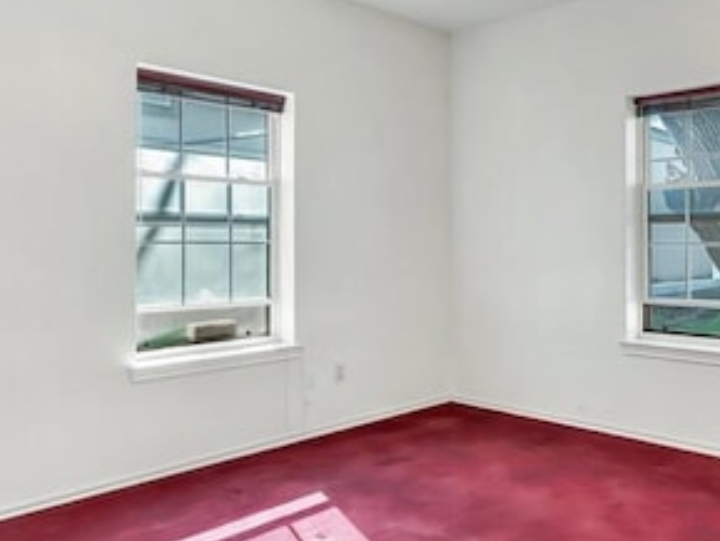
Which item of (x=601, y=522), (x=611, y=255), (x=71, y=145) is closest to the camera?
(x=601, y=522)

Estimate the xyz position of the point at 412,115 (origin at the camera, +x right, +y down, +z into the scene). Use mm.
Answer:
(400, -1078, 5115)

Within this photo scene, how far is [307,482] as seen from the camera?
3.67 metres

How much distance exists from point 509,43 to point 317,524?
347 cm

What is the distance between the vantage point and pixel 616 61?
4290 mm

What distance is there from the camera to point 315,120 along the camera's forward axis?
454 centimetres

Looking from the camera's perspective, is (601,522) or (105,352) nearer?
(601,522)

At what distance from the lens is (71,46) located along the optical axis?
141 inches

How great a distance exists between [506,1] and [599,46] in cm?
66

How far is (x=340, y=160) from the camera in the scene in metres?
4.68

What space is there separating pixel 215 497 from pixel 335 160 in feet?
7.19

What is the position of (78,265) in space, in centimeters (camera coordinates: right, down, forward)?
(-129, -1, 359)

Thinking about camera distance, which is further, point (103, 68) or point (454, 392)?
point (454, 392)

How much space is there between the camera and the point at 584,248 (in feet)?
14.7

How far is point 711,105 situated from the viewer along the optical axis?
3.95 m

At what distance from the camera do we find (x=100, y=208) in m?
3.66

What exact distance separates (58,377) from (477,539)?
6.80 feet

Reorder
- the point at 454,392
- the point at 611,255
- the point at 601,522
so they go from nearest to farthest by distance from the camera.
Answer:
1. the point at 601,522
2. the point at 611,255
3. the point at 454,392

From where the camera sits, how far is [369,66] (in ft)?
15.9

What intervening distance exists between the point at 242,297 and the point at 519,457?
1.86 meters

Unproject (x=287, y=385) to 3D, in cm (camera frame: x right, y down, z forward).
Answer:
(-41, 71, 440)

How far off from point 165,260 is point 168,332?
1.29 ft
